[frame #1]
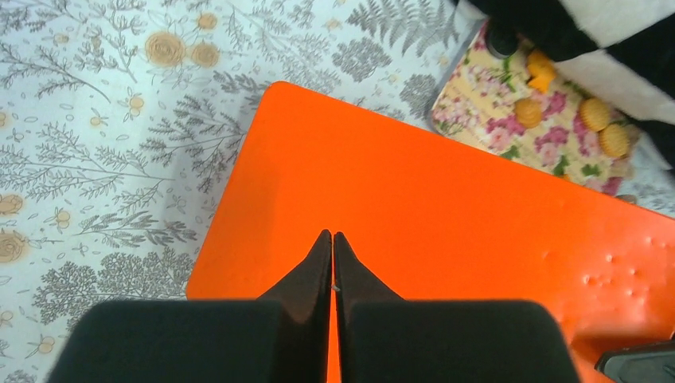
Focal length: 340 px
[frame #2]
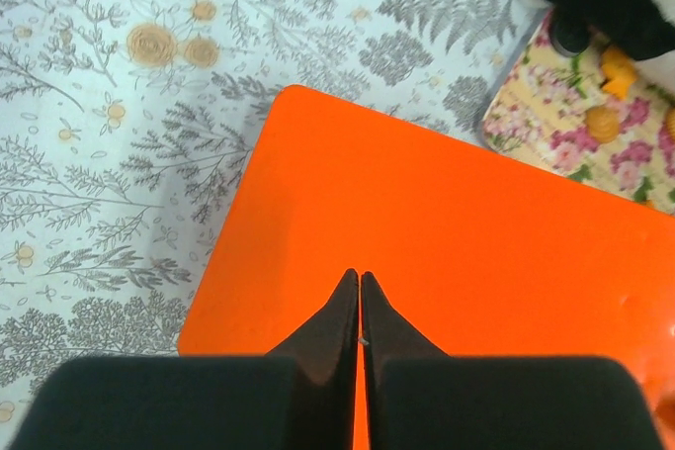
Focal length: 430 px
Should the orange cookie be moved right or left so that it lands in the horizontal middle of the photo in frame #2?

left

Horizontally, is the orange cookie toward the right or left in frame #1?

right

